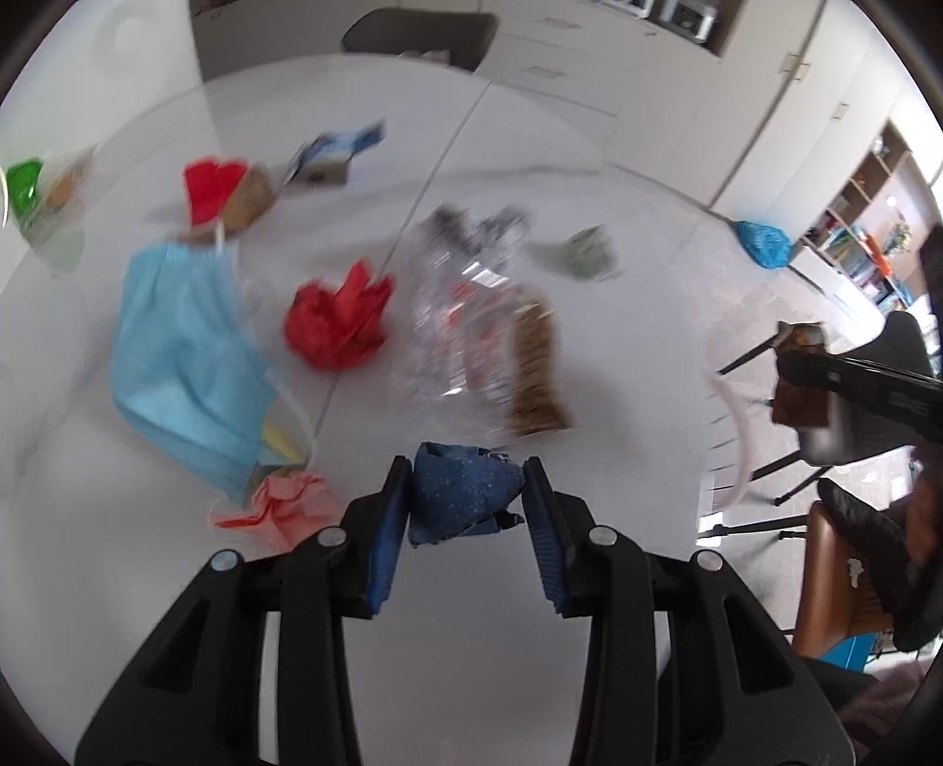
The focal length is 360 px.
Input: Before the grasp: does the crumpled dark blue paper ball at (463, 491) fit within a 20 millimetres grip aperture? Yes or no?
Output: No
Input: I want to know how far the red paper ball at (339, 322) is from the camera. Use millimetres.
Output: Approximately 170 millimetres
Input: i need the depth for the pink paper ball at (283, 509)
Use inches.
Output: Approximately 6 inches
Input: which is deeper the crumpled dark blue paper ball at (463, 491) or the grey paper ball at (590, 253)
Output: The grey paper ball
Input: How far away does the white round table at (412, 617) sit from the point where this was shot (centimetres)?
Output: Approximately 15 centimetres
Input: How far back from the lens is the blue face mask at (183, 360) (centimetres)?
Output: Approximately 12 centimetres
